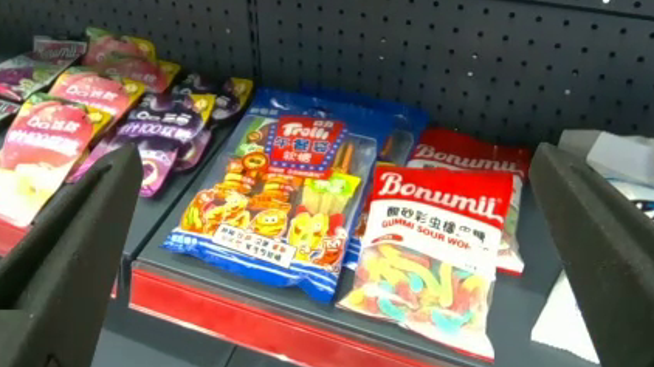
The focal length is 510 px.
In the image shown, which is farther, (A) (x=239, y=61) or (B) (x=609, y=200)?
(A) (x=239, y=61)

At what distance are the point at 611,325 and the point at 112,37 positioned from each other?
71.5 cm

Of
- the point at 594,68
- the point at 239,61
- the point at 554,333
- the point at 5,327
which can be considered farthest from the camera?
the point at 239,61

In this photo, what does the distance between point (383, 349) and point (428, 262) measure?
0.262 feet

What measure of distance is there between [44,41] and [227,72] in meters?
0.29

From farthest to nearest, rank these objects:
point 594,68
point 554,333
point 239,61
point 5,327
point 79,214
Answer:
point 239,61 > point 594,68 > point 554,333 > point 79,214 > point 5,327

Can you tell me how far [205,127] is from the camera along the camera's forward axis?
57.1cm

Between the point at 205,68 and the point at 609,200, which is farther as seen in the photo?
the point at 205,68

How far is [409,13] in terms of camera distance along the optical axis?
529 millimetres

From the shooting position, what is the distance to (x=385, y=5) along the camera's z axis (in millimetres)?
531

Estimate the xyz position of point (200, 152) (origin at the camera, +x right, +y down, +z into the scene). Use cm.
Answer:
(-14.0, -3.4, 55.4)

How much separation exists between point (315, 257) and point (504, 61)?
288 mm

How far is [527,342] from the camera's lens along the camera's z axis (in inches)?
16.09

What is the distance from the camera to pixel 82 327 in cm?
8.8

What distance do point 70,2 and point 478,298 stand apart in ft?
2.05

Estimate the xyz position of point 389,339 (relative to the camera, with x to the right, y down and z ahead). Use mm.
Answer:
(47, 121, 399)

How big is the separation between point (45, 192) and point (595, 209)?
1.725ft

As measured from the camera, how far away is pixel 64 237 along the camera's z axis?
8.9 cm

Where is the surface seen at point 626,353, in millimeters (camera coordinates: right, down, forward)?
(51, 29, 91)

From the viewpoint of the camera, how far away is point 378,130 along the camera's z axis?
0.54m

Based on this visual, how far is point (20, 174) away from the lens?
51.2 centimetres

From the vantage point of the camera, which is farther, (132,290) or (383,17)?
(383,17)

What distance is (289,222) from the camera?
447 millimetres
